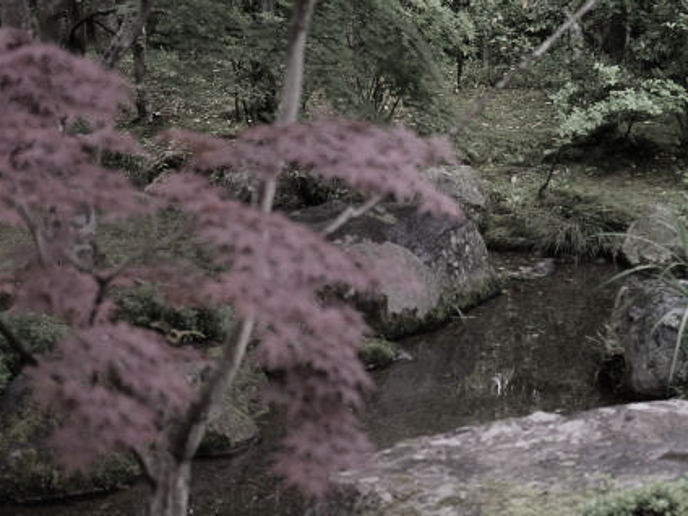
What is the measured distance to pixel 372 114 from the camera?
8.12 m

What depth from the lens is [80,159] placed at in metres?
2.70

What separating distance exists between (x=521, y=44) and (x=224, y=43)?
15.7 feet

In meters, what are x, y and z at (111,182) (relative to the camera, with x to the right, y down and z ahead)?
(-0.65, -0.21, 2.60)

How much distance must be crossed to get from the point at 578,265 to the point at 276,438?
457 centimetres

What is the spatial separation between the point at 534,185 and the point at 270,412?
229 inches

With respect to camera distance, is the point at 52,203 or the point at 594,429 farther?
the point at 594,429

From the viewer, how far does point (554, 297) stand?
28.3 feet

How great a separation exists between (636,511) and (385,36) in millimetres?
5281

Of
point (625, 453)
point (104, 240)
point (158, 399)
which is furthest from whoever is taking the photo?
point (104, 240)

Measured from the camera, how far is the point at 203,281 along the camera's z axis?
8.62ft

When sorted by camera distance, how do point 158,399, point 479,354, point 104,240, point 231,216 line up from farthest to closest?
point 104,240, point 479,354, point 158,399, point 231,216

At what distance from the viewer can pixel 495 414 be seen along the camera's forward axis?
638 centimetres

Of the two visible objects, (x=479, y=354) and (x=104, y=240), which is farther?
(x=104, y=240)

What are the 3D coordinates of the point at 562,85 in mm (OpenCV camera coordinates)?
(2931, -2320, 11976)

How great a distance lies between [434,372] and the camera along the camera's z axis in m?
7.17

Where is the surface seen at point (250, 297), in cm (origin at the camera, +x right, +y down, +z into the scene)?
(-22, 9, 220)

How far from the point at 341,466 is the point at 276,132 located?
1098 mm

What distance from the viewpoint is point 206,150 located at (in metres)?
2.65

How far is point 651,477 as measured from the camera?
4223 mm

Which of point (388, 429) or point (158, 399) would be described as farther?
point (388, 429)

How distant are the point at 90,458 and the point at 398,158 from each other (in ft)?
4.10

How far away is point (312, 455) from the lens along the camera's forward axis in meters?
2.92
